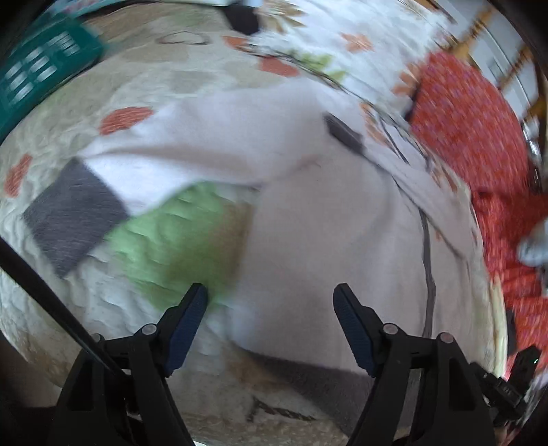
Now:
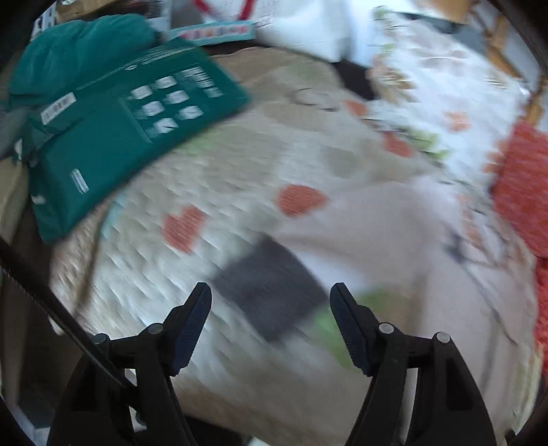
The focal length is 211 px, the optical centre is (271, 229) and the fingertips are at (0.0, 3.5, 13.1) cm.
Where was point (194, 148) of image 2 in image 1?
[45, 104]
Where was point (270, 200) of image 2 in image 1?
[92, 127]
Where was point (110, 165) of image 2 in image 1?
out of view
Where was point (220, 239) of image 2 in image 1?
[38, 174]
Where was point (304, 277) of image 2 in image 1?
[99, 190]
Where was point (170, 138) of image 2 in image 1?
[26, 101]
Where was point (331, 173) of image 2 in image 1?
[171, 91]
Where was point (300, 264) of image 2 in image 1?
[97, 177]
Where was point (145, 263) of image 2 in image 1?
out of view
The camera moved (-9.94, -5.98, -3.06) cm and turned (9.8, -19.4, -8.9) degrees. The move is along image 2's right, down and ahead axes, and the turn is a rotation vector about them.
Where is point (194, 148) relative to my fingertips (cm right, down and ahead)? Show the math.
Match in image 1: (45, 104)
Lens distortion: too large to triangulate
Depth ≈ 23.2 cm
Right of the camera ≈ -9.3 cm
Down from the camera ≈ -9.9 cm
Offset = (right, down, depth) − fingertips = (-9.3, -9.9, 23.2) − (0.0, 3.5, 13.1) = (-9.3, -13.4, 10.1) cm
Between the fingers? no
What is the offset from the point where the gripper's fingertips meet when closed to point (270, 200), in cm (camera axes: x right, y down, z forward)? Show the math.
Match in image 1: (92, 127)
Lens distortion: too large to triangulate
Depth ≈ 21.7 cm
Right of the camera = (x − centre x) × depth ÷ focal length = (270 − 271) × 21.7 ÷ 211 = -0.1 cm
Down from the camera = (y − centre y) × depth ÷ focal length = (200 − 229) × 21.7 ÷ 211 = -3.0 cm
Offset = (right, down, depth) − fingertips = (-0.1, -3.0, 21.7) − (0.0, 3.5, 13.1) = (-0.1, -6.5, 8.6) cm
Between the fingers? no
